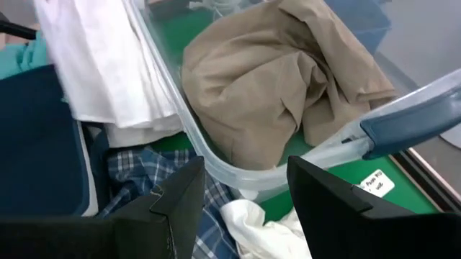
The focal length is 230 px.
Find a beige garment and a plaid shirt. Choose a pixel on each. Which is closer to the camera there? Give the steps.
Beige garment: at (282, 71), depth: about 31.9 cm
Plaid shirt: at (140, 166), depth: about 35.7 cm
Depths: 31.9 < 35.7
Answer: beige garment
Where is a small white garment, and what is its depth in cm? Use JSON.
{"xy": [274, 240], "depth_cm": 28.1}
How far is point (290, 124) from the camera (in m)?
0.359
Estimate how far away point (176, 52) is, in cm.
57.9
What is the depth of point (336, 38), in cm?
30.0
